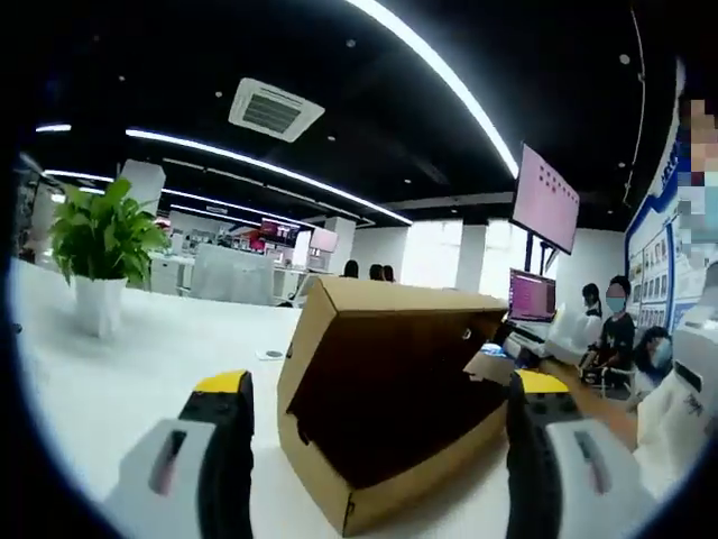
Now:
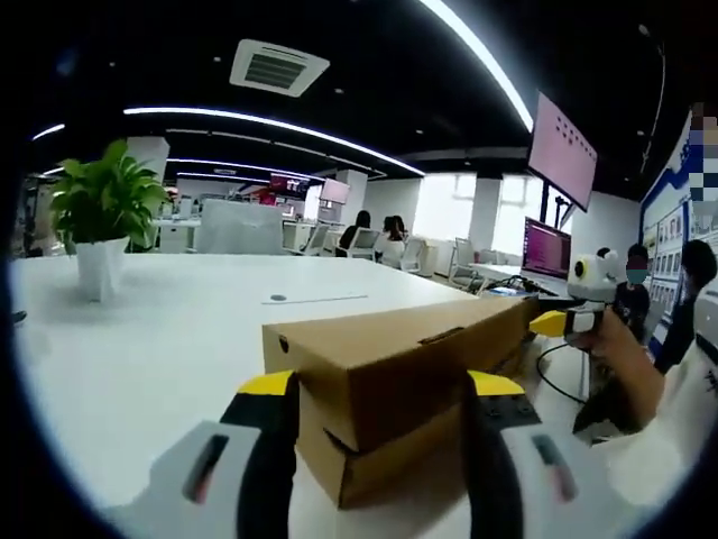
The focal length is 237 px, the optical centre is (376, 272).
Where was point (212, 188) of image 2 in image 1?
[204, 224]
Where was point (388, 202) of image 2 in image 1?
[376, 250]
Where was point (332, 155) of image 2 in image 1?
[322, 202]
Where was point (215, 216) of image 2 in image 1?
[209, 260]
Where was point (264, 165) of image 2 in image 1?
[256, 208]
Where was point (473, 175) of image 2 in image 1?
[460, 222]
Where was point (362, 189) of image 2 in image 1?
[351, 237]
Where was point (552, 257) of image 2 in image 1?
[537, 304]
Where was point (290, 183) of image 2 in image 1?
[280, 229]
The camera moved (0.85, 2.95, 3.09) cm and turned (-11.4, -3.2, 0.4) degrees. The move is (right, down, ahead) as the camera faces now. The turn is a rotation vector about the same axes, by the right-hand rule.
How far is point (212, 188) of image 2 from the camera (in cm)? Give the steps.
Same point in image 1: (204, 224)
Lens distortion: too large to triangulate
Depth: about 474.5 cm
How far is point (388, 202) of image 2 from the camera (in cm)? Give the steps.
Same point in image 1: (376, 250)
Lens distortion: small
With the camera's turn undone = (376, 250) rotated by (11.4, 3.2, -0.4) degrees = (389, 201)
Disparity in x = 389 - 388 = 1 px, too small to triangulate
Depth: about 590.9 cm
